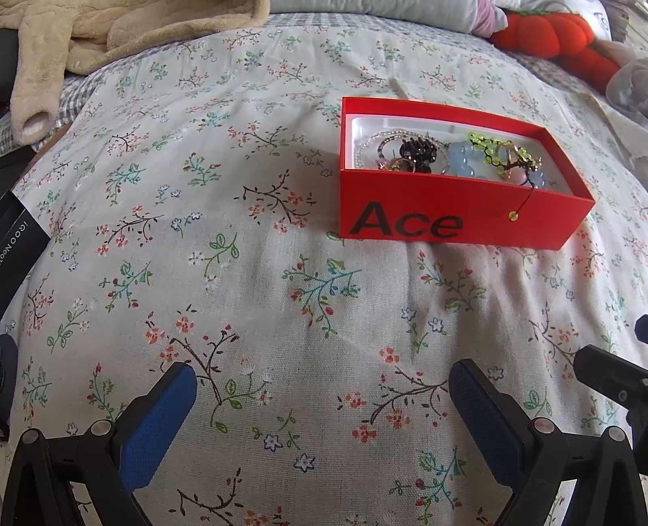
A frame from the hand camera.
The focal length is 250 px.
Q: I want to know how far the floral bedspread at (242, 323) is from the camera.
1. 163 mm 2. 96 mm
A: 1
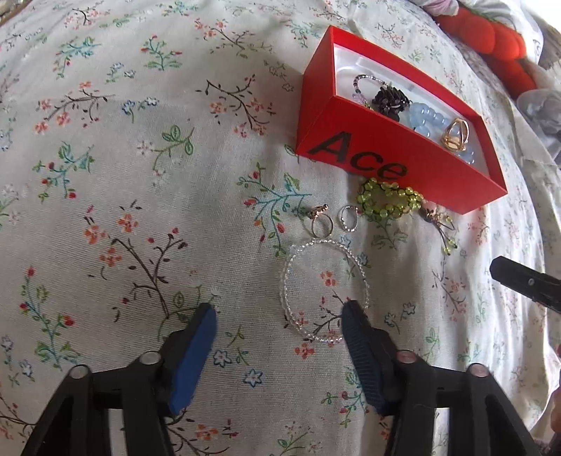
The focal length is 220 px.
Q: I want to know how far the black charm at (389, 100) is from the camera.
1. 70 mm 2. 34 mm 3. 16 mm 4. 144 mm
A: 4
